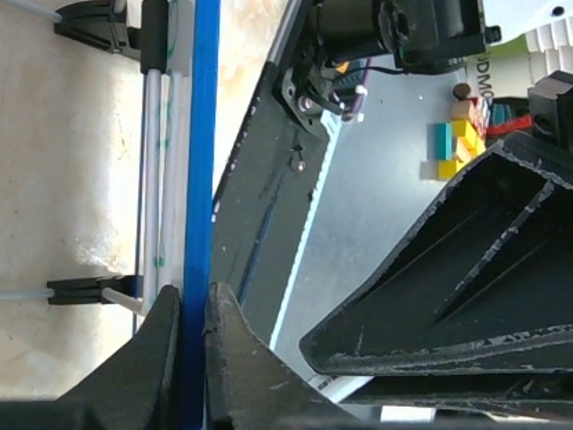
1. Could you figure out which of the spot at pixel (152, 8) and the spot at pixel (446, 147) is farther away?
spot at pixel (446, 147)
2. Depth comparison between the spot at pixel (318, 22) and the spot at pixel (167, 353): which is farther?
spot at pixel (318, 22)
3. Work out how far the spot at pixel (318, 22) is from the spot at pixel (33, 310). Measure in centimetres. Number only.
36.1
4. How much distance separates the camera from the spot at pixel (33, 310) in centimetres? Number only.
29.9
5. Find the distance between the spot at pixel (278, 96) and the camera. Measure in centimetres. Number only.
50.2
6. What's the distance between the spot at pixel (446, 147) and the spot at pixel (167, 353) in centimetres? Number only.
81.6
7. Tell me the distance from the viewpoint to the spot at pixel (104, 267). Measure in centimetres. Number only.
34.2
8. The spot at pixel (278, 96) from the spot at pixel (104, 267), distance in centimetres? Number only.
22.9
